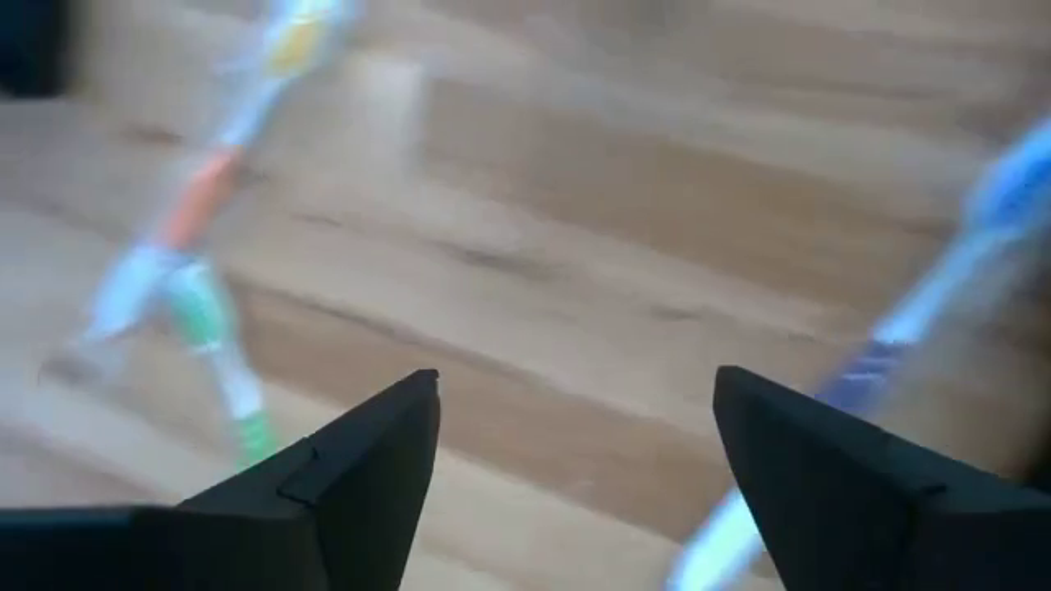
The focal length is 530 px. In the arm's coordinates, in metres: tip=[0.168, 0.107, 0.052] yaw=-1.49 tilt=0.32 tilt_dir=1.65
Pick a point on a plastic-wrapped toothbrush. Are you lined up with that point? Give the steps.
Plastic-wrapped toothbrush: at (1009, 204)
Where the gripper would land: (635, 285)
Gap right in the image ≈ 0.092 m
Gap up in the image ≈ 0.031 m
Image right, in the arm's axes = (cos(yaw), sin(yaw)) = (cos(-1.49), sin(-1.49)) = (0.081, -0.997)
Image up, in the arm's axes = (-sin(yaw), cos(yaw)) = (0.997, 0.081)
Move = gap right × image right + gap up × image up = 0.092 × (0.081, -0.997) + 0.031 × (0.997, 0.081) = (0.038, -0.089) m
New position = tip + move = (0.168, 0.107) + (0.038, -0.089) = (0.206, 0.018) m
Distance to move = √(0.038² + (-0.089)²) = 0.097 m
Lined up (within 0.02 m)? 0.097 ≥ 0.02, so no
